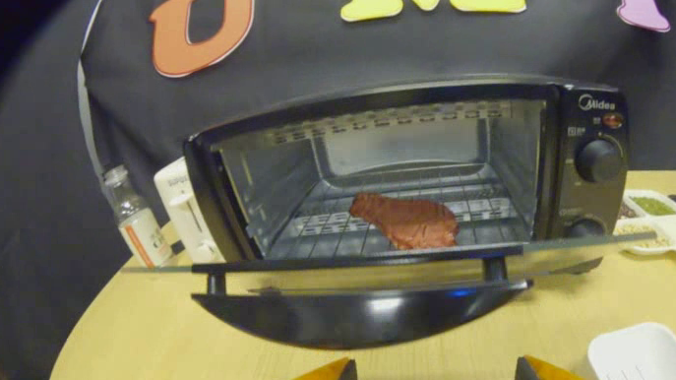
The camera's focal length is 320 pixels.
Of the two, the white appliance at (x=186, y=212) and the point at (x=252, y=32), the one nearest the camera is the white appliance at (x=186, y=212).
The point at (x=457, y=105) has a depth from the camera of 7.7 inches.
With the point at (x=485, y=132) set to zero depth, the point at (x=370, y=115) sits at -7.9 inches.
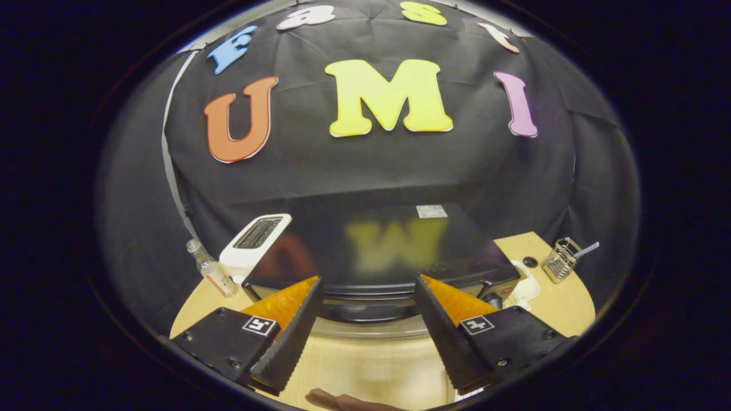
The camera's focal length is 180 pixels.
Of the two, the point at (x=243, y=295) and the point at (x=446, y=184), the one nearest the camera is the point at (x=243, y=295).
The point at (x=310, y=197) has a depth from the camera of 22.1 inches.
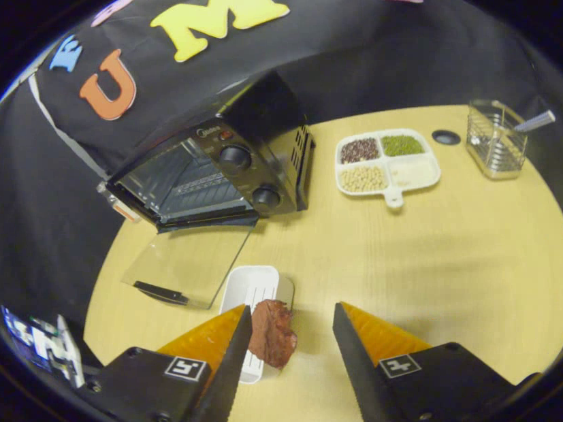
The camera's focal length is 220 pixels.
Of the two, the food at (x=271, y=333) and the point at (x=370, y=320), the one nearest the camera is the point at (x=370, y=320).
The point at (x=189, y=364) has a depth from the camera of 2.4 inches.
